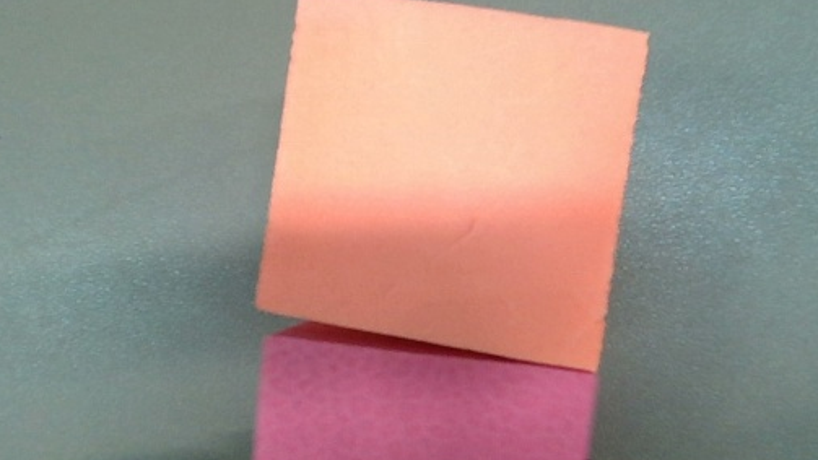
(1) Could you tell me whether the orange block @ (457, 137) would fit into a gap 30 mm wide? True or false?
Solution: false
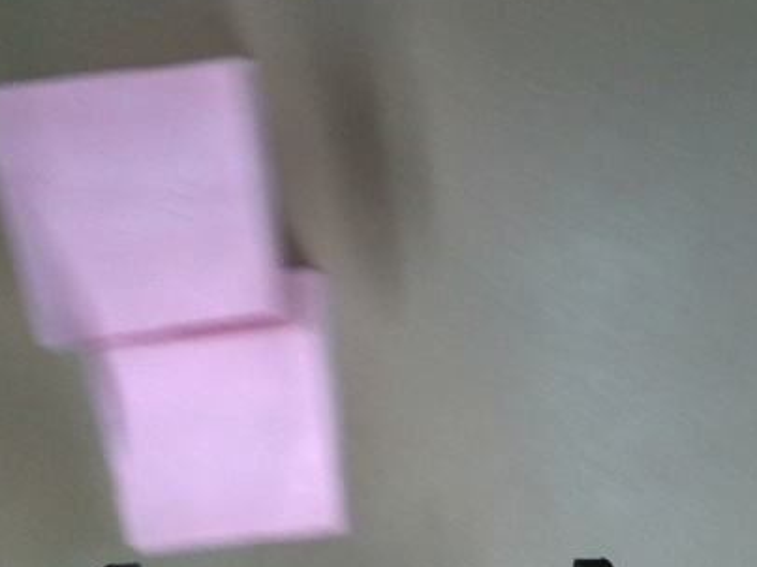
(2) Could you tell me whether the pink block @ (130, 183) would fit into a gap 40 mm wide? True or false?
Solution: false
